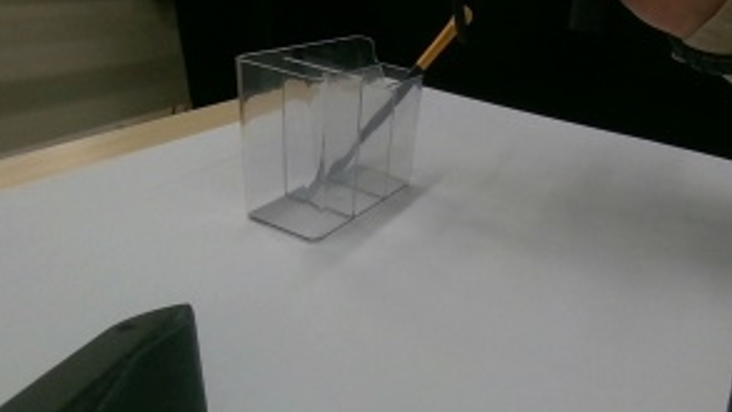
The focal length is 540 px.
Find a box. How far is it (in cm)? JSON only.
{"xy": [326, 128], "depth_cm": 30.8}
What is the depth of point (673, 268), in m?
0.37
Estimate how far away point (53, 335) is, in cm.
24.7
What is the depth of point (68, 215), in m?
0.34
